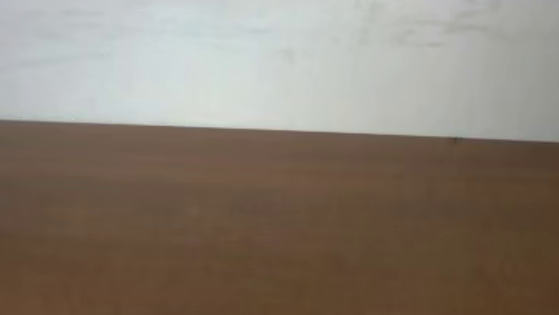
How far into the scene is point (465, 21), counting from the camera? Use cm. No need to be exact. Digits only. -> 55
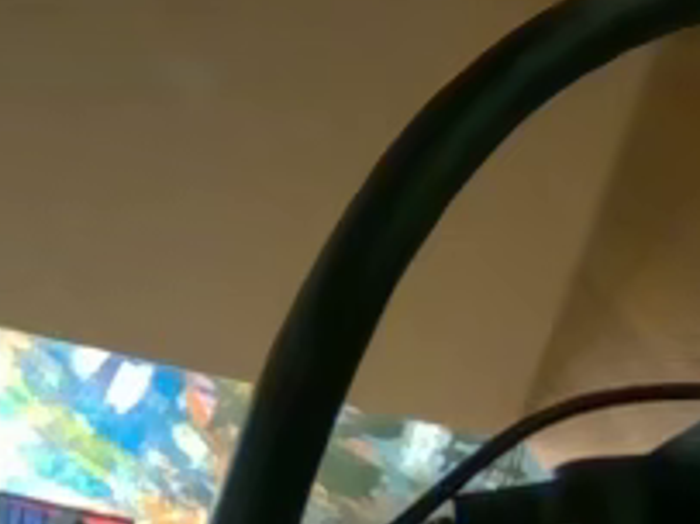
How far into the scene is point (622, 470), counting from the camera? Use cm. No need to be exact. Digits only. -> 33
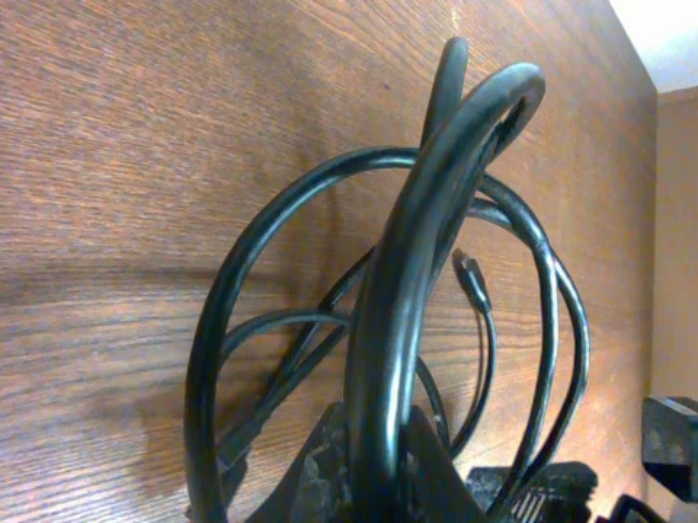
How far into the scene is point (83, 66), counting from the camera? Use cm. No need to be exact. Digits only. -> 15
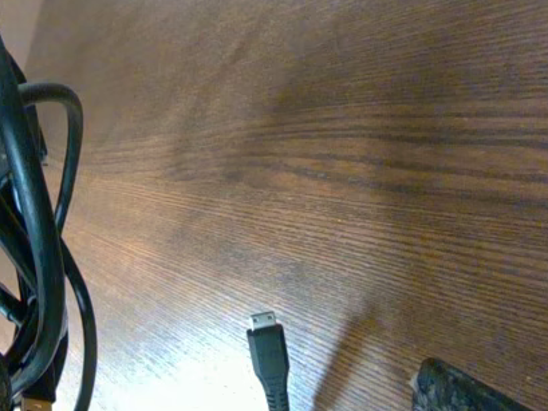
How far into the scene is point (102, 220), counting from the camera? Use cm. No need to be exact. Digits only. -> 39
